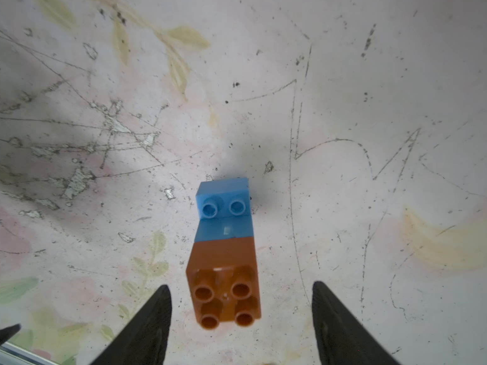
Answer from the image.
In the end effector's frame, what displacement reaches the brown brick @ (222, 259)?
left by 0.8cm, up by 1.3cm and forward by 0.8cm
